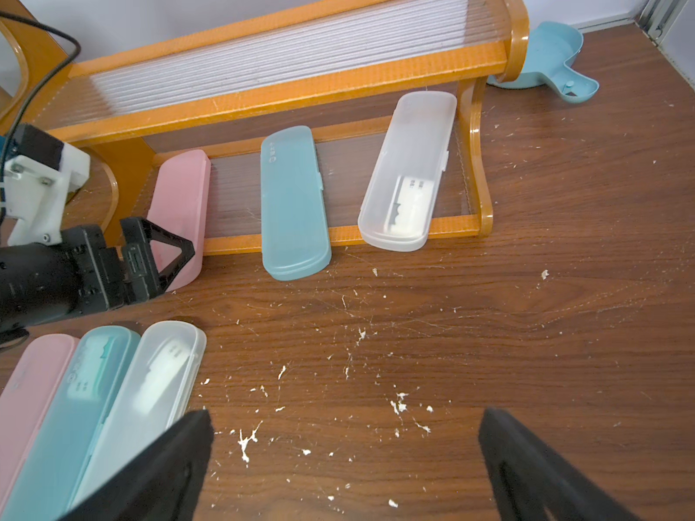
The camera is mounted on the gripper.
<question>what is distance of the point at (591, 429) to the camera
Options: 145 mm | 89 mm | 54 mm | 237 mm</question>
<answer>237 mm</answer>
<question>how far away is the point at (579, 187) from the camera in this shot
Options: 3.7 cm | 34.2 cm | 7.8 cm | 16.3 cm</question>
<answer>34.2 cm</answer>
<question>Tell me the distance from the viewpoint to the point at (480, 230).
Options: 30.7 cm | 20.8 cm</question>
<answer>30.7 cm</answer>
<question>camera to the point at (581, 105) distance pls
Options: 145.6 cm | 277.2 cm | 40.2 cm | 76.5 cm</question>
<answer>40.2 cm</answer>
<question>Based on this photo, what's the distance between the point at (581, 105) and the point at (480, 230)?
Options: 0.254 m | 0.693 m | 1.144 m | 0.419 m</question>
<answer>0.254 m</answer>
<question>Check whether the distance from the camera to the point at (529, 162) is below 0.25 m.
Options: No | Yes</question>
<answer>No</answer>
